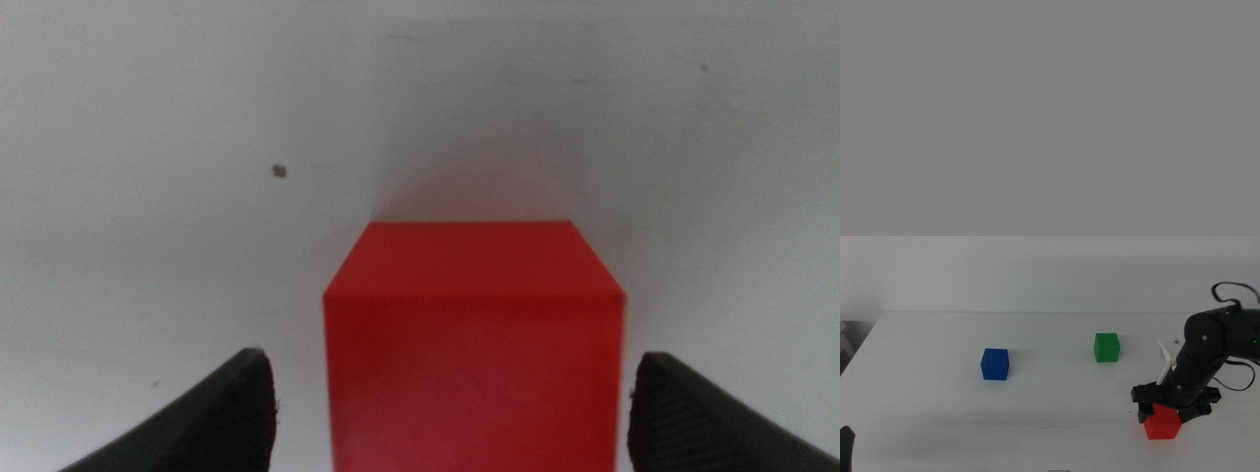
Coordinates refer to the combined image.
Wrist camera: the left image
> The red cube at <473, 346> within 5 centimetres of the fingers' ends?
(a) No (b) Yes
(b) Yes
